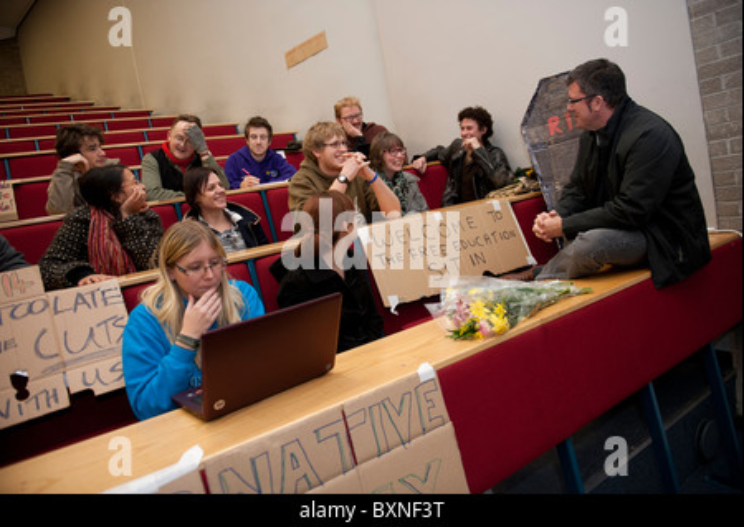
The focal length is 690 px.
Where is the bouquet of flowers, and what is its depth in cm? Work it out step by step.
Location: (495, 304)
Edge pixels: (434, 316), (589, 288)
Size in the image = sqrt((589 - 434)^2 + (316 - 288)^2) = 158 px
Actual size: about 51.8 cm
Distance from the camera = focal length * actual size / size in the image = 690 * 51.8 / 158 = 226.2 cm
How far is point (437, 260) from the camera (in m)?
3.04
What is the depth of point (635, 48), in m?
3.56
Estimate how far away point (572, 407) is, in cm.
224.1
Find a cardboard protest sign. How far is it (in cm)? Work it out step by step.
Location: (442, 248)
Edge pixels: (369, 265), (519, 232)
Size in the image = sqrt((519 - 369)^2 + (265 - 232)^2) = 154 px
Actual size: about 68.9 cm
Distance from the camera = focal length * actual size / size in the image = 690 * 68.9 / 154 = 308.7 cm
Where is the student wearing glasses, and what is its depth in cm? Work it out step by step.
Location: (181, 318)
Edge pixels: (138, 417), (214, 235)
Size in the image = sqrt((214 - 138)^2 + (417 - 235)^2) = 197 px
Actual size: about 60.2 cm
Distance from the camera = focal length * actual size / size in the image = 690 * 60.2 / 197 = 210.9 cm
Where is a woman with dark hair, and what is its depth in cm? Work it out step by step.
Location: (329, 268)
Edge pixels: (308, 199), (354, 346)
Size in the image = sqrt((354 - 308)^2 + (346 - 199)^2) = 154 px
Actual size: about 59.3 cm
Distance from the camera = focal length * actual size / size in the image = 690 * 59.3 / 154 = 265.7 cm
